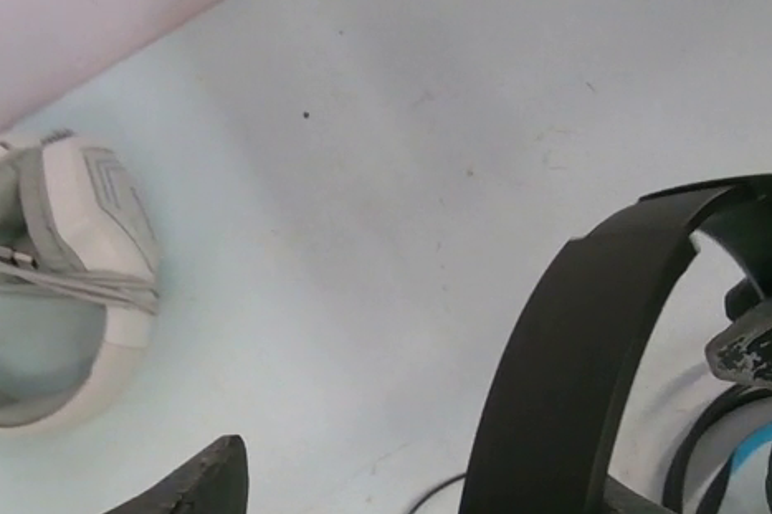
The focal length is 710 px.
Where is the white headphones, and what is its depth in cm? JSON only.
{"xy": [33, 228], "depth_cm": 43.7}
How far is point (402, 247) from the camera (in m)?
0.491
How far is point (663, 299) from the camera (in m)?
0.115
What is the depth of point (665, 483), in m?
0.424
